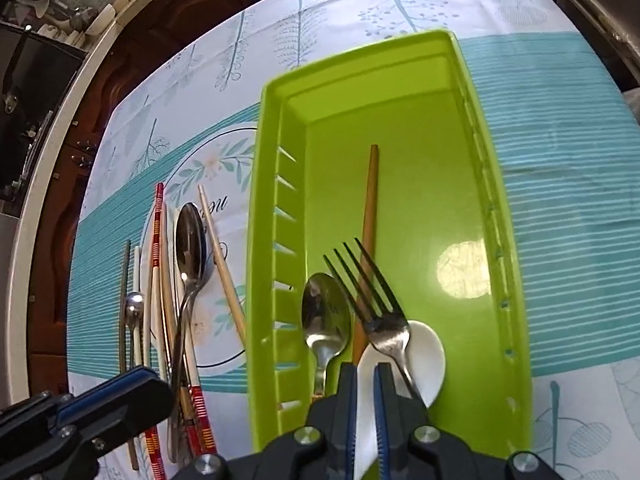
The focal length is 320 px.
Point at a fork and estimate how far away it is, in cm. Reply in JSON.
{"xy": [387, 328], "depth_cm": 14.8}
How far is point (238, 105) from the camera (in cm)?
24.5
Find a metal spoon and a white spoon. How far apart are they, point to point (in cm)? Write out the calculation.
Metal spoon: at (325, 314), depth ~ 16.1 cm
White spoon: at (425, 349), depth ~ 14.4 cm
Difference in the image plane ~ 5.0 cm
Depth difference = 16.1 - 14.4 = 1.7 cm
Straight-line distance = sqrt(difference in the image plane**2 + depth difference**2) = sqrt(5.0**2 + 1.7**2) = 5.3 cm
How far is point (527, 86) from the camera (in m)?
0.158
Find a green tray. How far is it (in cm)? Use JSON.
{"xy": [404, 95], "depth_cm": 17.9}
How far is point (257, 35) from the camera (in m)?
0.265
